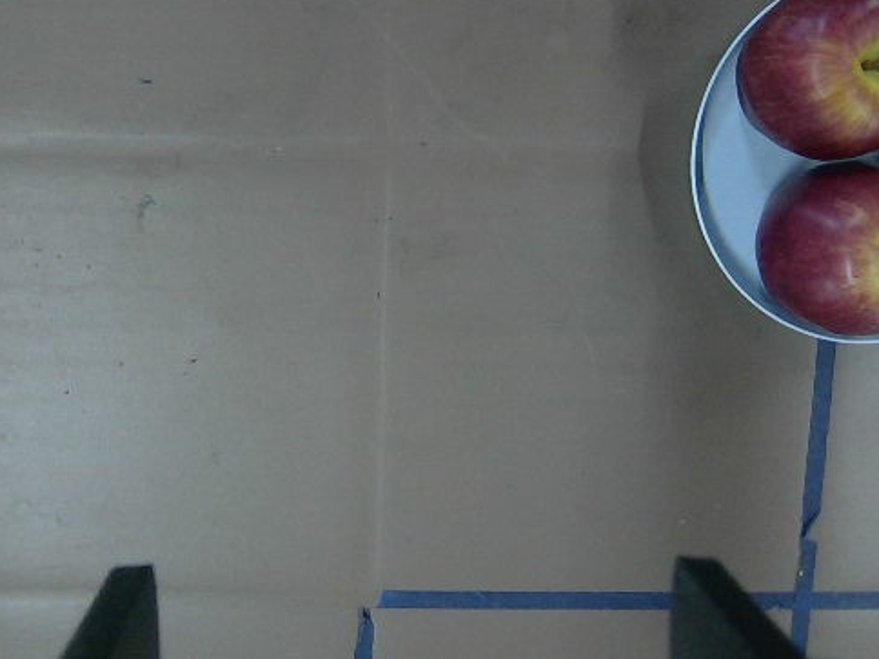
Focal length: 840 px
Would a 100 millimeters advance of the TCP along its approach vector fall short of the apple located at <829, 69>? Yes
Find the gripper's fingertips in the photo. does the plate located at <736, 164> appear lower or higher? Higher
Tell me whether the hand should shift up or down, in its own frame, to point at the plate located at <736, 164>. up
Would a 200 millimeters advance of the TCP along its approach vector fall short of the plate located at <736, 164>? Yes
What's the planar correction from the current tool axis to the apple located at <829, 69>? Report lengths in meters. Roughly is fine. right: 0.19; up: 0.13
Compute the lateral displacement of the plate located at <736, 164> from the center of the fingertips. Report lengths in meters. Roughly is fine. right: 0.18
